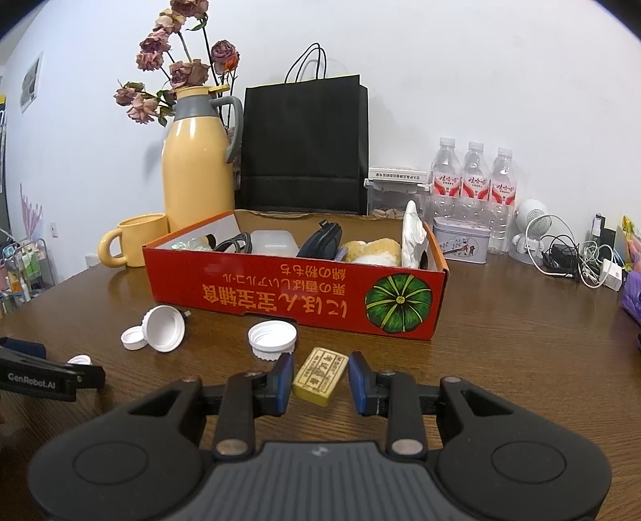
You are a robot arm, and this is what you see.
Question: depth check: moving the red cardboard box at [386, 301] to the black paper bag at [305, 140], does it go closer to the camera or farther from it?
Answer: Farther.

Question: left or right: which way does the red cardboard box at [386, 301] go to reach the yellow mug?
Answer: Left.

Question: What is the depth of the yellow mug relative to the red cardboard box at [386, 301], as seen from the camera: farther or closer?
Answer: Farther.

